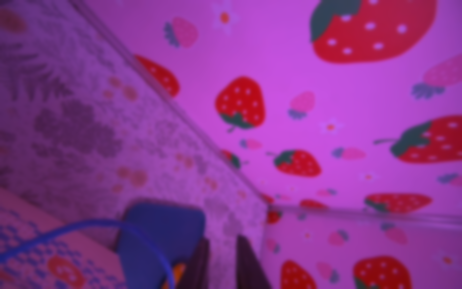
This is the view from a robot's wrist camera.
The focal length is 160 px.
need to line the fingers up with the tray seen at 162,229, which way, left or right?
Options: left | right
left
